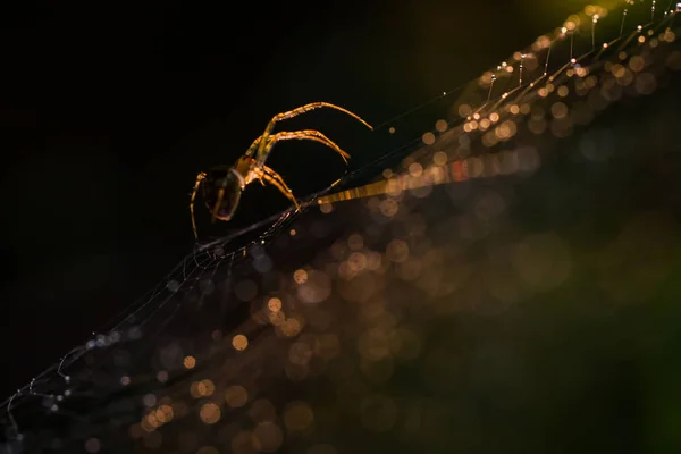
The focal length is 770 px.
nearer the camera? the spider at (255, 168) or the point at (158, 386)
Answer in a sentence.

The closer one is the point at (158, 386).

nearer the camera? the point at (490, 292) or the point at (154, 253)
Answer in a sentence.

The closer one is the point at (490, 292).

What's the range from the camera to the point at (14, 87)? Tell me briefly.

Close to 0.080 metres.

